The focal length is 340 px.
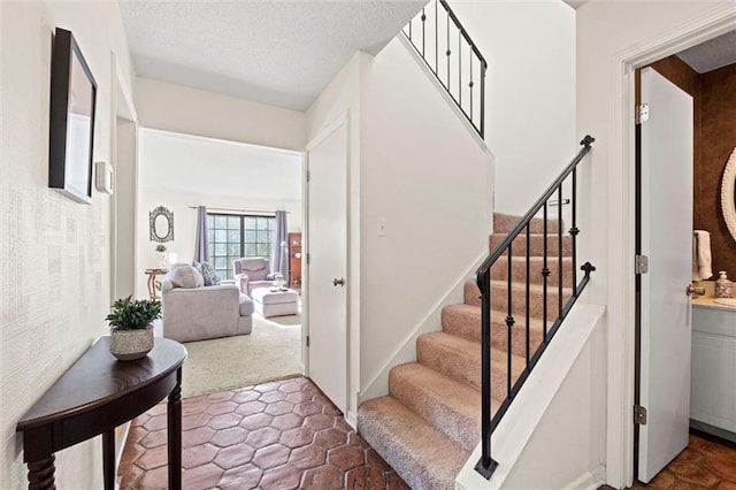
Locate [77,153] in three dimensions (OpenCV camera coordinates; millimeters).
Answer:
(-931, -293, 1088)

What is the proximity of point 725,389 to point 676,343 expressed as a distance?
59 cm

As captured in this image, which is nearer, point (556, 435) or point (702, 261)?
point (556, 435)

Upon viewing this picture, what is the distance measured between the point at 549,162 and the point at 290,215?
23.1 feet

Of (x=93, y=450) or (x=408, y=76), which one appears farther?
(x=408, y=76)

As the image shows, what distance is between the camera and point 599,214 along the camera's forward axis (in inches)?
65.4

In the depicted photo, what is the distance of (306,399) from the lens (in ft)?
8.78

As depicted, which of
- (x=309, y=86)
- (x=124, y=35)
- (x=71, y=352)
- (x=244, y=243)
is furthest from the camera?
(x=244, y=243)

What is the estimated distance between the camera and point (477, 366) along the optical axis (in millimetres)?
1943

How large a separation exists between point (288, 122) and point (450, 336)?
2.33m

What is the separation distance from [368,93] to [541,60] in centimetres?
213

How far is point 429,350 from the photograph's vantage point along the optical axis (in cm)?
232

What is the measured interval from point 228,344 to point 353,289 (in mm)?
2655

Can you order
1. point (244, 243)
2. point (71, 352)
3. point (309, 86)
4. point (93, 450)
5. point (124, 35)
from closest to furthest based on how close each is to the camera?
point (71, 352) < point (93, 450) < point (124, 35) < point (309, 86) < point (244, 243)

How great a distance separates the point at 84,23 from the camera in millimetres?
1266

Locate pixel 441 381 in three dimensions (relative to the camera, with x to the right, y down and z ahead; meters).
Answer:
(0.45, 0.84, 2.09)

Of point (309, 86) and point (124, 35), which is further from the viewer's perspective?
point (309, 86)

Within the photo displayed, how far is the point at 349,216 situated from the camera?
2363 mm

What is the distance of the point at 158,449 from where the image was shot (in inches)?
79.7

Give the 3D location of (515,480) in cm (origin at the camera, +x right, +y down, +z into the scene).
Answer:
(57, 90, 130)

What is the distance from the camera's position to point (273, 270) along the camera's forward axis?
873cm

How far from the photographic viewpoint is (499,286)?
2.45m

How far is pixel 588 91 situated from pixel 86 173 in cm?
223
